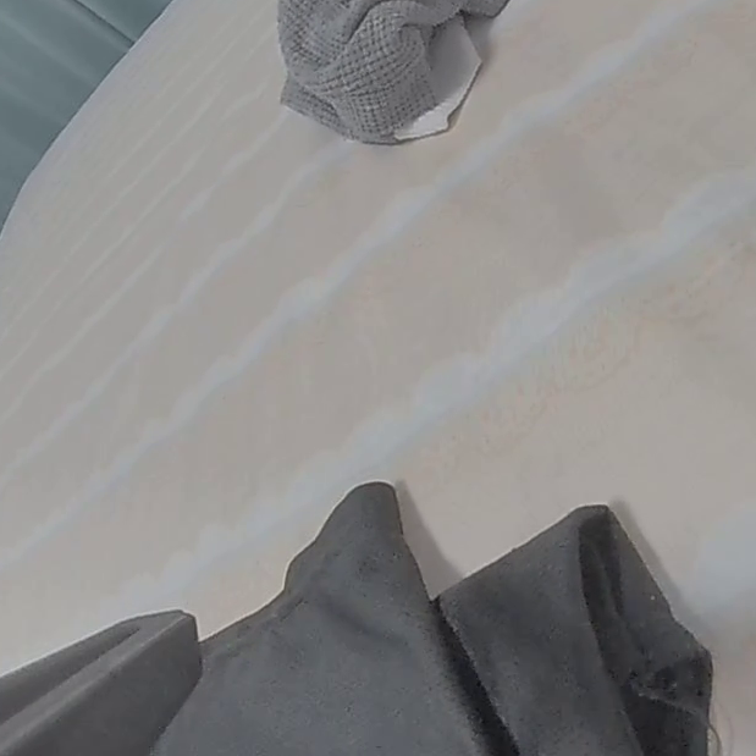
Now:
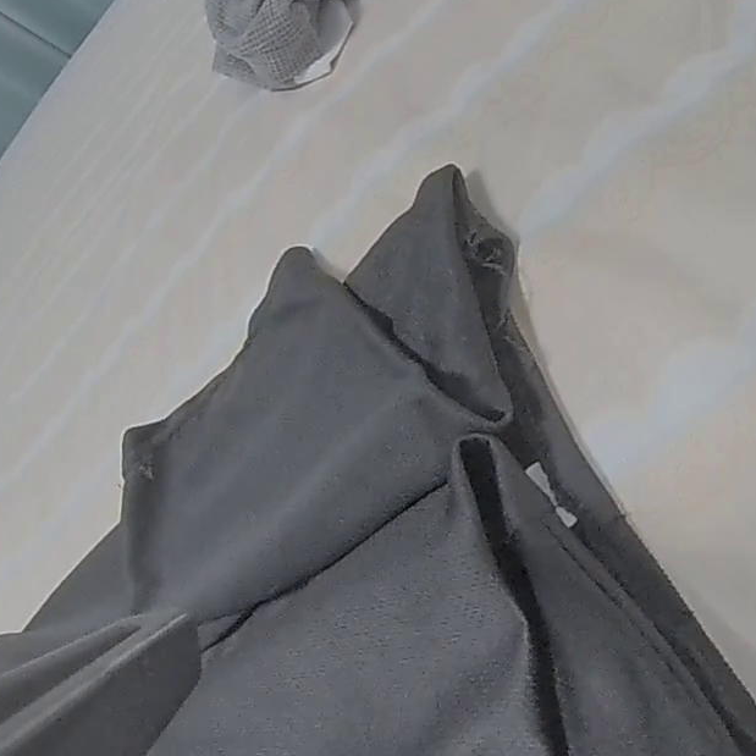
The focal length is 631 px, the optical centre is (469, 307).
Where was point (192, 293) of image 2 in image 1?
[234, 420]
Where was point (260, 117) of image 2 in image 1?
[344, 177]
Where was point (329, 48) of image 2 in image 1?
[447, 94]
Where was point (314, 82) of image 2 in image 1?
[424, 140]
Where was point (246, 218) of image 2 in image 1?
[315, 332]
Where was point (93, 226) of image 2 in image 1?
[124, 265]
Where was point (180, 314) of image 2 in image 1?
[216, 446]
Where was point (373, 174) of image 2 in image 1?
[525, 325]
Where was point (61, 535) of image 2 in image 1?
hidden
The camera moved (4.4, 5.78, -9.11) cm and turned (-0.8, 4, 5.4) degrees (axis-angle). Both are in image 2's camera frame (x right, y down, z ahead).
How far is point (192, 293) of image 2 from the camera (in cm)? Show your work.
Match in image 1: (234, 420)
Lens distortion: too large to triangulate
Depth by eye ≈ 32.2 cm
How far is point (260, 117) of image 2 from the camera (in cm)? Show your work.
Match in image 1: (344, 177)
Lens distortion: too large to triangulate
Depth by eye ≈ 35.4 cm
